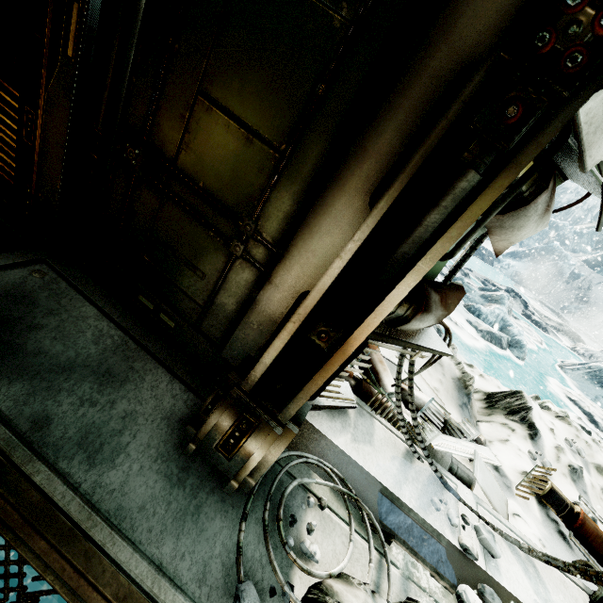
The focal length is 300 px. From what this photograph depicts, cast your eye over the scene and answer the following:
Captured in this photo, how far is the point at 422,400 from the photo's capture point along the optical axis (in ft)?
10.7

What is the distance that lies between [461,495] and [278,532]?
1.75 metres

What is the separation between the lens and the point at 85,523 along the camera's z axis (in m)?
1.19

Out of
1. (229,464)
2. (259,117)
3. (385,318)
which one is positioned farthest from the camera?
(385,318)

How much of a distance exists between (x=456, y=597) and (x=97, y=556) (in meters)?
1.97

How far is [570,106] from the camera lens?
804mm

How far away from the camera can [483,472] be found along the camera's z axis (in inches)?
107

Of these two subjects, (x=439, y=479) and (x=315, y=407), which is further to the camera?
(x=439, y=479)

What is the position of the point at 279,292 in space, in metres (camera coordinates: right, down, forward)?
(-0.11, -0.05, 1.54)

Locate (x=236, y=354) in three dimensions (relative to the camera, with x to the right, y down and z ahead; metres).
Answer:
(-0.38, 0.32, 1.80)

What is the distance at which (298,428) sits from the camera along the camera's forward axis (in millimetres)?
1551

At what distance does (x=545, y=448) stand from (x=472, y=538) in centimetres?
297

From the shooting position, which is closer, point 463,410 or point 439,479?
point 439,479

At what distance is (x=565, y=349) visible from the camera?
1958 centimetres

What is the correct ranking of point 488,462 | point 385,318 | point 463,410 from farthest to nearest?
point 463,410 → point 488,462 → point 385,318

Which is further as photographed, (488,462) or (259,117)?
(488,462)

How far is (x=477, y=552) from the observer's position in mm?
2084

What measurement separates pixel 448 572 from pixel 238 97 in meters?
2.90

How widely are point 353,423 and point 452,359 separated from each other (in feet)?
11.4

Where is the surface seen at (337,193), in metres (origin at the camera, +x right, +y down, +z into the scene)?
(0.15, -0.46, 1.28)

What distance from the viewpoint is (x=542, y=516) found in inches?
126

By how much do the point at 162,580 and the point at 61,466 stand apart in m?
0.62

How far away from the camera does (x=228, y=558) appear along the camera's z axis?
4.42 ft
